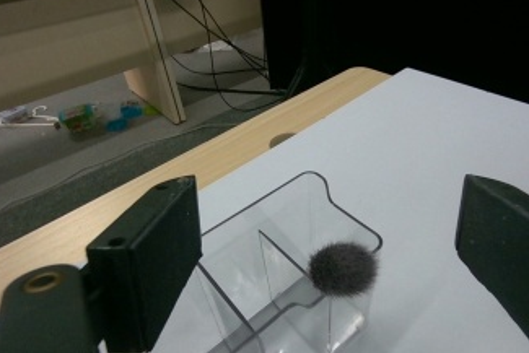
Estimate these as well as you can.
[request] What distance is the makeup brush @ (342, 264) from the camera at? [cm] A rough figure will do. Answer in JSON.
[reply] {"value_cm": 13}
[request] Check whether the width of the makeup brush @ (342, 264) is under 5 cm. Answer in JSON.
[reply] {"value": true}
